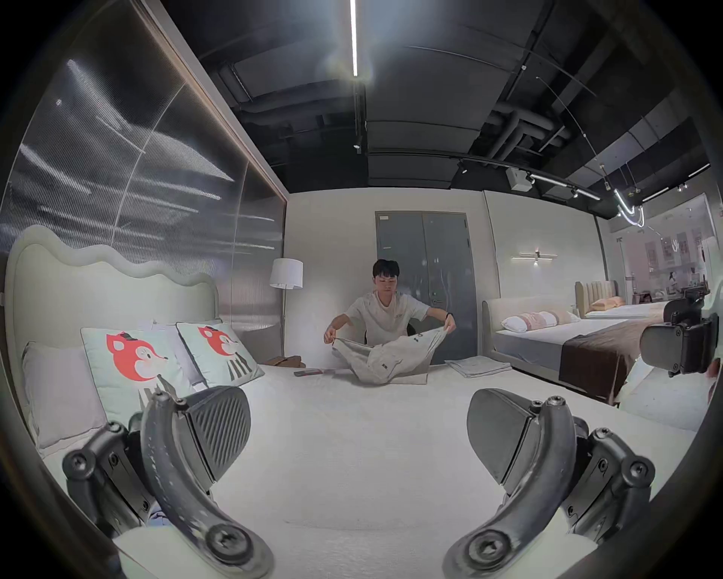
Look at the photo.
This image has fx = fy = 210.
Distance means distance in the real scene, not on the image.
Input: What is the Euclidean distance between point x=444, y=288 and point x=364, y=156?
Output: Best guess: 2096 mm.
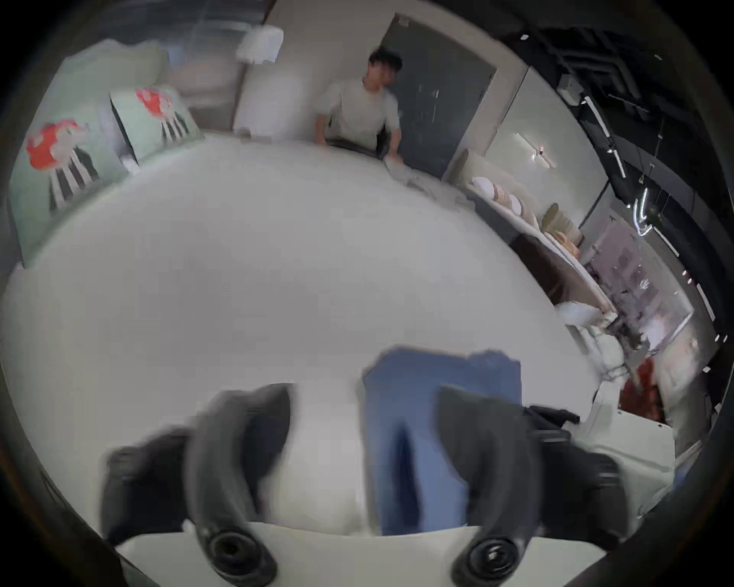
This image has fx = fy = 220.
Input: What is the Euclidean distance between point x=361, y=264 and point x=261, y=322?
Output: Best guess: 171 mm.
